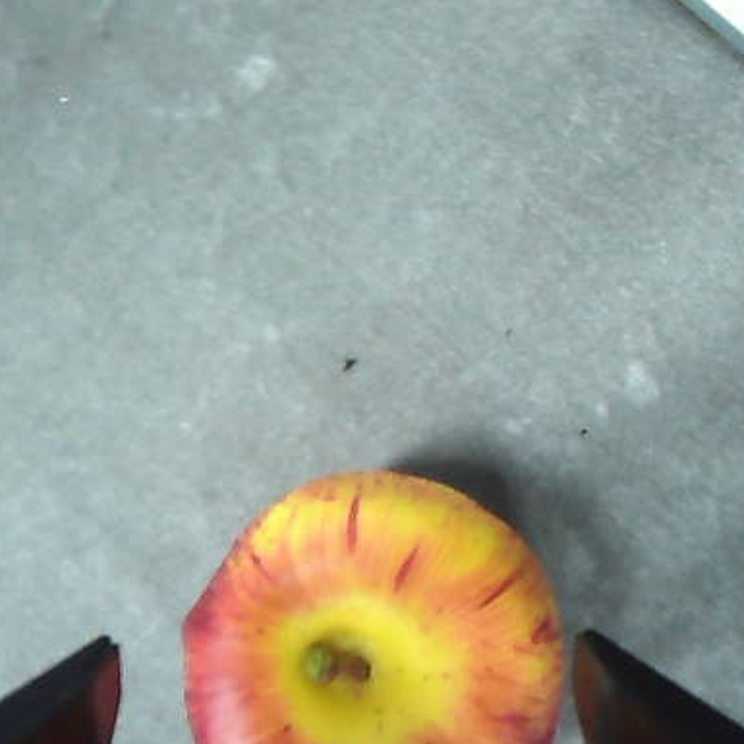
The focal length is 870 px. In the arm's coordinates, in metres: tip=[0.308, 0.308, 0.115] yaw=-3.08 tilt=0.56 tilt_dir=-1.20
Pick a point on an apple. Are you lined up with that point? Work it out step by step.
Apple: pixel (373, 669)
Spot straight below the gripper: (374, 653)
Offset right in the image: about 0.000 m
Offset up in the image: about -0.003 m
Image right, in the arm's axes = (cos(yaw), sin(yaw)) = (cos(-3.08), sin(-3.08)) = (-0.998, -0.062)
Image up, in the arm's axes = (-sin(yaw), cos(yaw)) = (0.062, -0.998)
Move = offset right * image right + offset up * image up = 0.000 * (-0.998, -0.062) + (-0.003) * (0.062, -0.998) = (0.000, 0.003) m
Goal = tip + move = (0.308, 0.308) + (0.000, 0.003) = (0.308, 0.311) m
Distance to move = sqrt(0.000^2 + 0.003^2) = 0.003 m
Lined up (within 0.02 m)? 0.003 < 0.02, so yes
